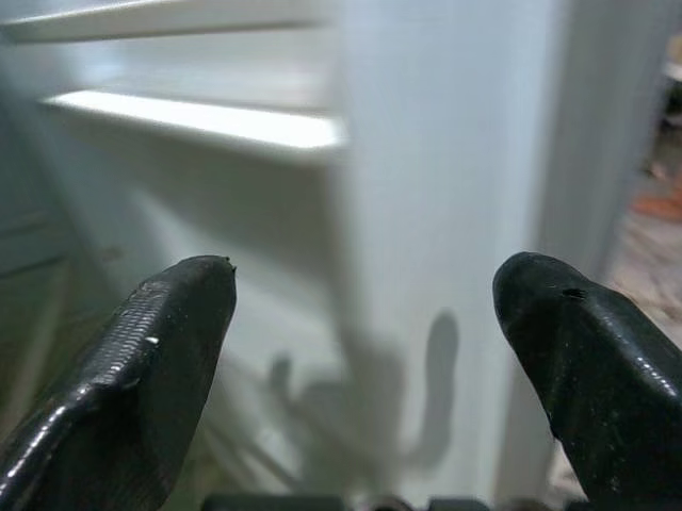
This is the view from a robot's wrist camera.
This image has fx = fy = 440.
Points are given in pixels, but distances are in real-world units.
> How far is the point at [524, 287] from the point at [580, 375]? Tell me briefly.
2.2 cm
> How far off is the point at [524, 287] from whoever took this picture? Tell me briefly.
Looks like 9.0 cm.
> camera to the point at [621, 309] distance pls
Tell me briefly.
Somewhere near 7.0 cm.
> Could you check if the point at [584, 377] is closer to the camera than 3 cm? (yes/no)
No.
